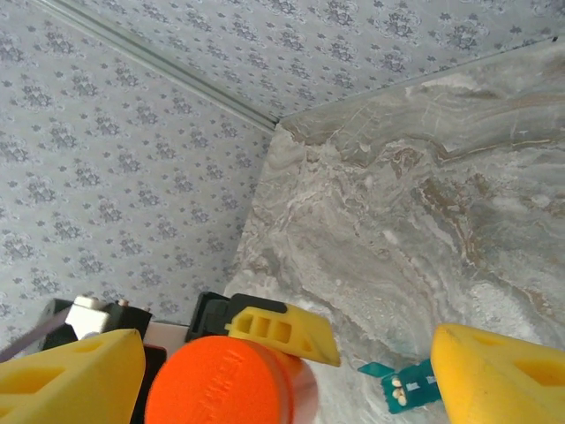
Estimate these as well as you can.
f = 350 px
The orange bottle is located 4.2 centimeters from the end effector's fingertips.
